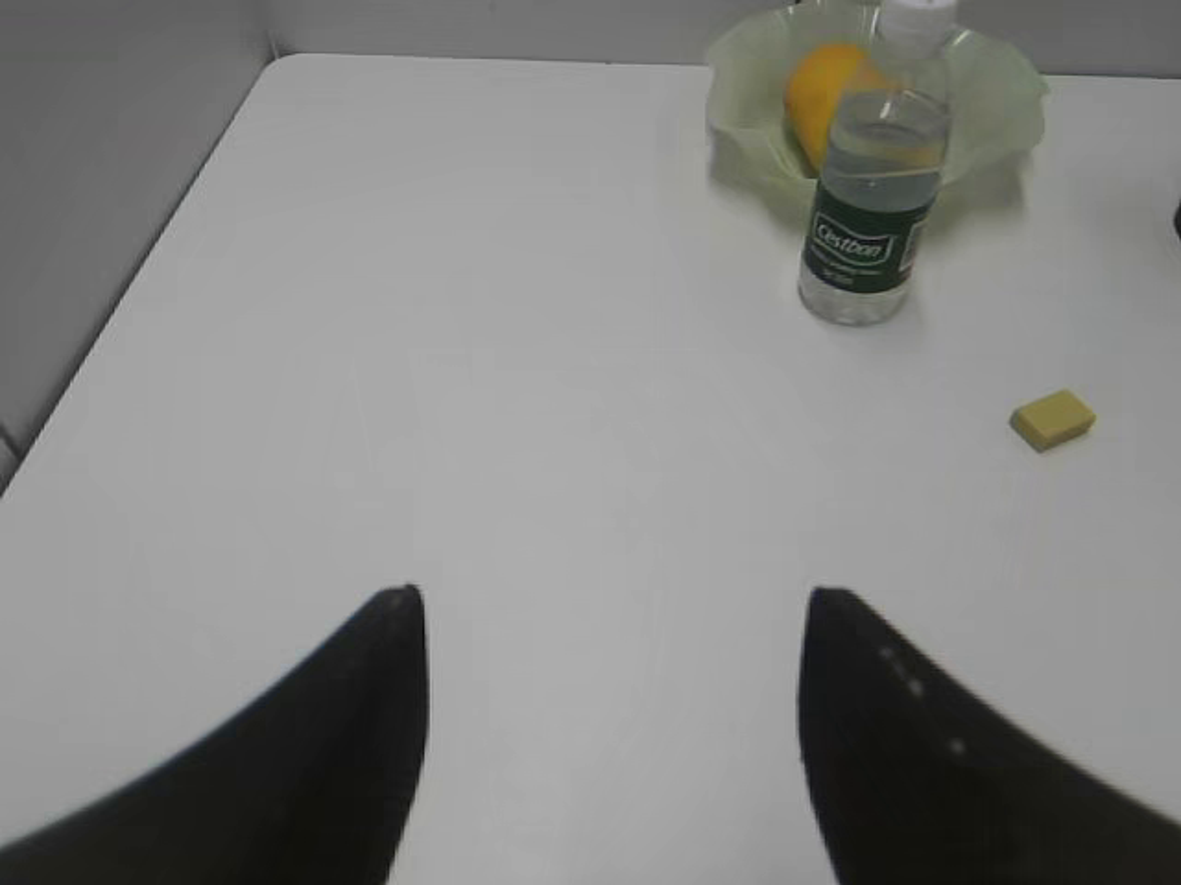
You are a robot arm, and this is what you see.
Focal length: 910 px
Q1. Is the yellow eraser narrow enough to go between the gripper's fingers at their full opening of 1 centimetre?
A1. no

Q2. Down or up: in the picture, where is the yellow eraser compared with the bottle?
A2. down

